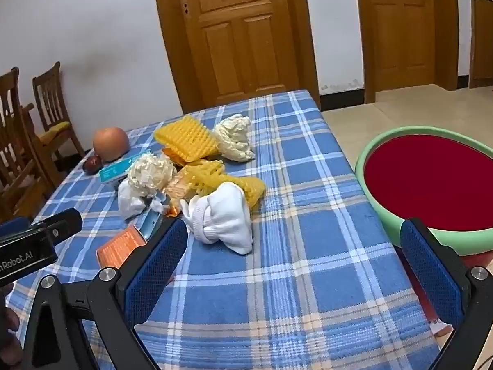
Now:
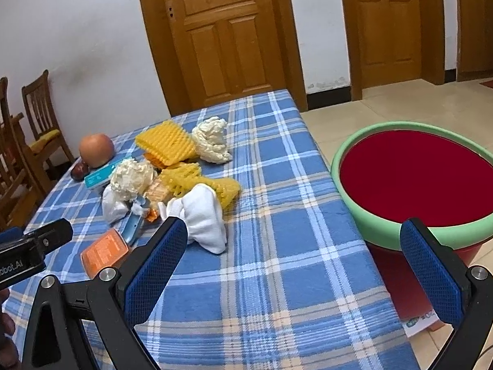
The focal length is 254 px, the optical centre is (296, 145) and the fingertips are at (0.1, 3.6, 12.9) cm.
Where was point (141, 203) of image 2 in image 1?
[161, 200]
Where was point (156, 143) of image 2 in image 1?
[176, 138]
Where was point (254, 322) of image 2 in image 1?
[283, 325]
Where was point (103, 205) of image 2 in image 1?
[119, 200]
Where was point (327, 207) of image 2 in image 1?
[355, 209]
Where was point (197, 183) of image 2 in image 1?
[223, 181]
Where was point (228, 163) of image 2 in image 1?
[251, 161]
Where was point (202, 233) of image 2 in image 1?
[228, 233]
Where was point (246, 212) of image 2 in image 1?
[272, 212]
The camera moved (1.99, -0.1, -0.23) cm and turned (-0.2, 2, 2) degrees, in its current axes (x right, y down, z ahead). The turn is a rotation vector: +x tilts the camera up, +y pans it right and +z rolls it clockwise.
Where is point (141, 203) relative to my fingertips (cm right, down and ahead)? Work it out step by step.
Match in image 1: (161, 200)
Lens distortion: too large to triangulate
Depth ≈ 22.9 cm
Right of the camera ≈ -16.5 cm
Down from the camera ≈ 6.1 cm
Offset = (right, down, depth) − fingertips = (-16.5, 6.1, 22.9) − (0.1, 3.6, 12.9) = (-16.6, 2.5, 10.0) cm
Between the fingers? no
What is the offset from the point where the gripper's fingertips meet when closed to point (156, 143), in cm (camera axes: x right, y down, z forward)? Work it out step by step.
Match in image 1: (176, 138)
Lens distortion: too large to triangulate
Depth ≈ 30.5 cm
Right of the camera ≈ -18.8 cm
Down from the camera ≈ -0.3 cm
Offset = (right, down, depth) − fingertips = (-18.8, -0.3, 30.5) − (0.1, 3.6, 12.9) = (-18.9, -3.9, 17.6) cm
Between the fingers? no
